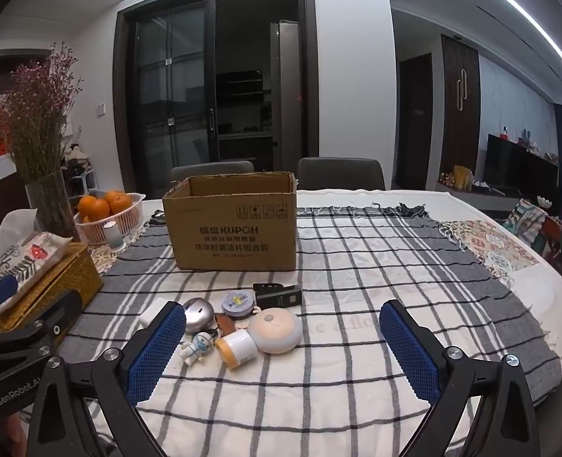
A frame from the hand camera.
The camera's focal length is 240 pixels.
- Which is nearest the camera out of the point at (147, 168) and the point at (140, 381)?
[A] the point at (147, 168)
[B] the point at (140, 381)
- [B] the point at (140, 381)
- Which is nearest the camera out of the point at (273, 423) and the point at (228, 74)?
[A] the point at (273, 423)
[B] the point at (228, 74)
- [A] the point at (273, 423)
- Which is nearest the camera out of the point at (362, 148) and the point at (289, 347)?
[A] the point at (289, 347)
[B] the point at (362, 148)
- [A] the point at (289, 347)
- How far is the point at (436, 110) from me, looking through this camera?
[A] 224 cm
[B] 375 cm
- [A] 224 cm
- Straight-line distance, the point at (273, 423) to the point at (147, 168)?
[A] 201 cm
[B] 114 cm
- [A] 201 cm
